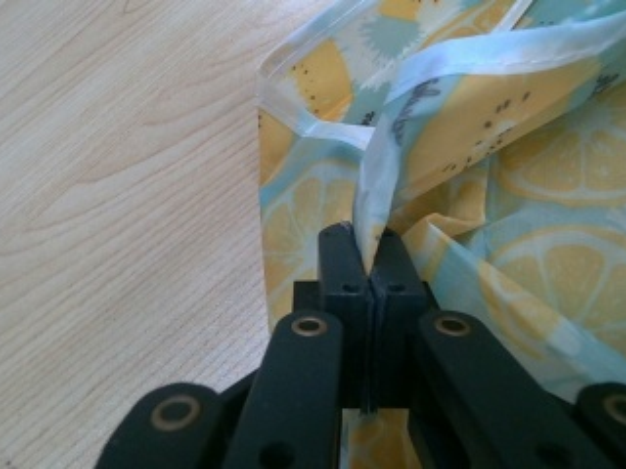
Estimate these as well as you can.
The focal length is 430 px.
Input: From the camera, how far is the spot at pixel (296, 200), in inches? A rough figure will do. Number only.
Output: 4
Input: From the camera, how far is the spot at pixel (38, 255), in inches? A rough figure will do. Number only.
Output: 5
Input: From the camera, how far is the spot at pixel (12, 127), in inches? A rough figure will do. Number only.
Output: 6
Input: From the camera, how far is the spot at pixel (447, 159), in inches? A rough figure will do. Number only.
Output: 4
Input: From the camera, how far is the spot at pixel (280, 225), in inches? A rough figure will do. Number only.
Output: 4
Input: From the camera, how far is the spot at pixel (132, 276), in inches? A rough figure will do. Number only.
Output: 5
